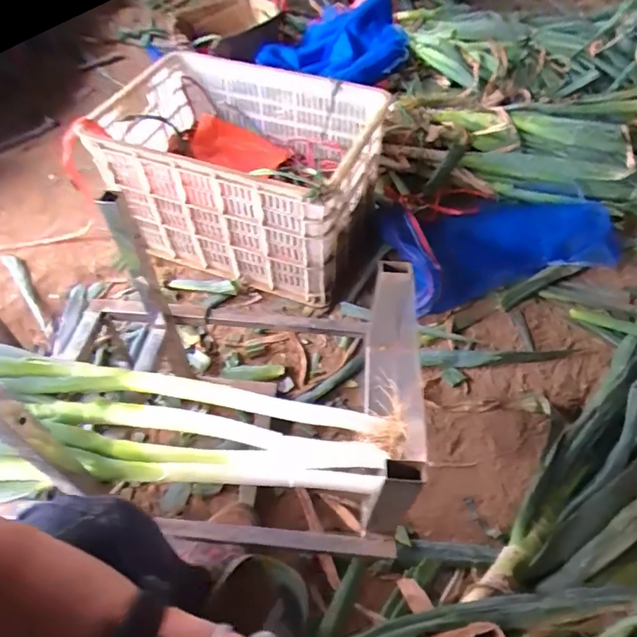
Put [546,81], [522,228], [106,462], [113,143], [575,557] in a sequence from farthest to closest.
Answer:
[546,81], [522,228], [113,143], [575,557], [106,462]

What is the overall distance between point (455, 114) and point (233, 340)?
2.380ft

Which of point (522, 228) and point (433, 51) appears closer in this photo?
point (522, 228)

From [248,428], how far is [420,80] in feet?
3.48

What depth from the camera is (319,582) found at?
2.297 ft

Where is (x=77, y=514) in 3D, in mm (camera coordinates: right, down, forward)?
(-174, 142, 347)

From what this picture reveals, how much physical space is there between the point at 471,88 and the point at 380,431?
99.6 centimetres

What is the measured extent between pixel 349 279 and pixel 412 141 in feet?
1.33

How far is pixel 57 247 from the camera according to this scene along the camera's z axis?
3.683 feet

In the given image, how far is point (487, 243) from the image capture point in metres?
1.05

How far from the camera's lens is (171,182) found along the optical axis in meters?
0.89

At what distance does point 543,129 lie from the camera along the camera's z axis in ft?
3.70

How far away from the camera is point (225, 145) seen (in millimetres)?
1070

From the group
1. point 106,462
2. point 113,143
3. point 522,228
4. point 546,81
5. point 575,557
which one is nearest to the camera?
point 106,462

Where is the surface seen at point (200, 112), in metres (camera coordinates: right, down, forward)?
(-0.280, -0.489, 1.140)

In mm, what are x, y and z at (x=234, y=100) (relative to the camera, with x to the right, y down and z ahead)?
(-194, -503, 1104)

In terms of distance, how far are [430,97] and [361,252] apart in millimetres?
535

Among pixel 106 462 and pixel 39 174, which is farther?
pixel 39 174

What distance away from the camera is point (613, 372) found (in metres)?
0.86

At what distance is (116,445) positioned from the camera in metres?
0.59

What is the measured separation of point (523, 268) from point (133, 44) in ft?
5.72

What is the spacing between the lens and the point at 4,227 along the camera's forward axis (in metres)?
1.20
